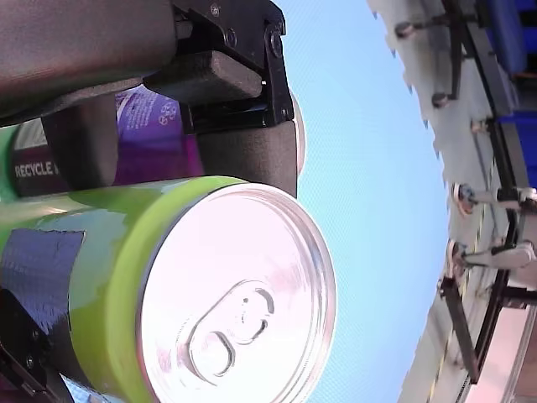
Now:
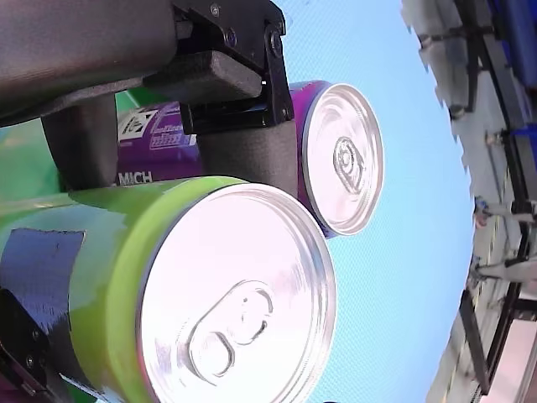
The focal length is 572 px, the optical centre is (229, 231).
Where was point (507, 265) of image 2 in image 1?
[493, 253]
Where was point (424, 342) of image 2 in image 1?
[397, 330]
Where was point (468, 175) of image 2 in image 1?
[441, 162]
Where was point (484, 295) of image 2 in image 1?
[472, 284]
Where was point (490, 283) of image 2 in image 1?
[477, 271]
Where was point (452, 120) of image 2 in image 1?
[435, 108]
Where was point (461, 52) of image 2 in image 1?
[445, 40]
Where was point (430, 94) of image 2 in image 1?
[398, 80]
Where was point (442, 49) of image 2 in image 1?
[425, 37]
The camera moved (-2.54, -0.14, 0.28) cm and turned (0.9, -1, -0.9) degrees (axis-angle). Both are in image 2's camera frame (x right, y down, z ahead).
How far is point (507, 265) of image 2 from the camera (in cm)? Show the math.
Same point in image 1: (493, 253)
Lens distortion: too large to triangulate
Estimated depth ≈ 197.7 cm
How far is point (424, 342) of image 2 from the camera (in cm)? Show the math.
Same point in image 1: (397, 330)
Lens distortion: too large to triangulate
Estimated depth ≈ 61.2 cm
